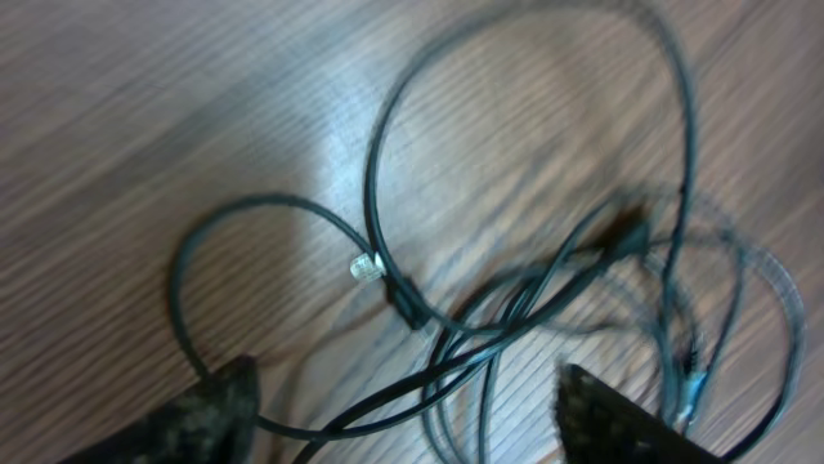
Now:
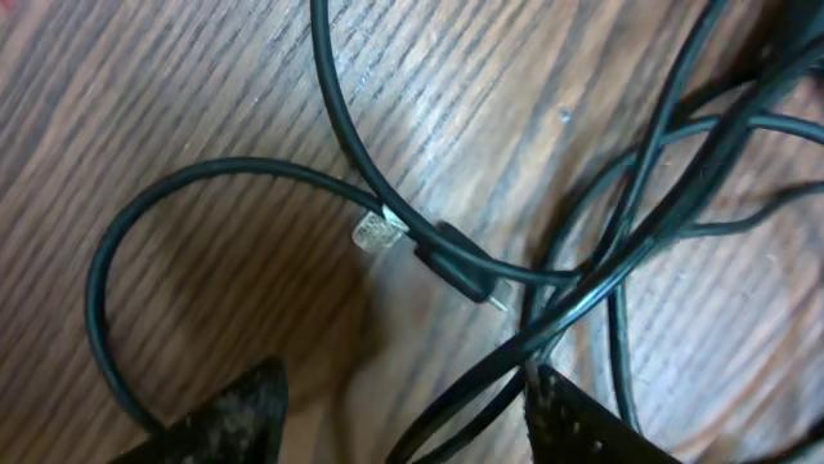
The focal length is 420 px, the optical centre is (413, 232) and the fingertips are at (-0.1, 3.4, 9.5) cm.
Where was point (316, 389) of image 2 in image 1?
[291, 353]
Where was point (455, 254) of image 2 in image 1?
[409, 296]
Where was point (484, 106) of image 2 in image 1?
[452, 214]
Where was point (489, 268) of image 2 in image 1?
[427, 310]
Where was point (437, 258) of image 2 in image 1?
[397, 294]
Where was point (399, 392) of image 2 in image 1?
[342, 377]
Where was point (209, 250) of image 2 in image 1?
[261, 245]
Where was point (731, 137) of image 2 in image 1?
[587, 278]
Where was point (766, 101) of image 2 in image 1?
[608, 264]
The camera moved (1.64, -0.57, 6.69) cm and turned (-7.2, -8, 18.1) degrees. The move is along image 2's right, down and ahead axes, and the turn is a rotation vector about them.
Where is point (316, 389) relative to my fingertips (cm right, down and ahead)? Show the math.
Match in image 1: (291, 353)
Lens distortion: small
With the camera's turn undone = (291, 353) rotated by (7.2, 8, -18.1) degrees = (387, 317)
Shift in y = 317 − 389 = -72 px
Pixels from centre = 317 − 232 = 85 px
Depth = (focal length × move down − pixels from centre × move ahead) ÷ shift = (420 × (-0.57) − 85 × 6.69) ÷ (-72) = (-239.4 − 568.65) ÷ (-72) = -808.05 ÷ (-72) = 11.2 cm
Right of the camera = (x − centre x) × depth ÷ focal length = (316 − 413) × 11.2 ÷ 420 = -2.6 cm
Down from the camera = (y − centre y) × depth ÷ focal length = (389 − 232) × 11.2 ÷ 420 = 4.2 cm
Offset = (right, down, depth) − fingertips = (-2.6, 4.2, 11.2) − (-0.1, 3.4, 9.5) = (-2.5, 0.8, 1.7) cm
Is that point where the fingertips would close? maybe
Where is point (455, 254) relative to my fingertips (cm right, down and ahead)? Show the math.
Match in image 1: (409, 296)
Lens distortion: small
With the camera's turn undone = (409, 296) rotated by (7.2, 8, -18.1) degrees = (479, 233)
Shift in x = 479 − 455 = 24 px
Pixels from centre = 479 − 413 = 66 px
Depth = (focal length × move right − pixels from centre × move ahead) ÷ shift = (420 × 1.64 − 66 × 6.69) ÷ 24 = (688.8 − 441.54) ÷ 24 = 247.26 ÷ 24 = 10.3 cm
Right of the camera = (x − centre x) × depth ÷ focal length = (455 − 413) × 10.3 ÷ 420 = 1.0 cm
Down from the camera = (y − centre y) × depth ÷ focal length = (254 − 232) × 10.3 ÷ 420 = 0.5 cm
Offset = (right, down, depth) − fingertips = (1.0, 0.5, 10.3) − (-0.1, 3.4, 9.5) = (1.1, -2.9, 0.8) cm
Is that point where the fingertips would close? no
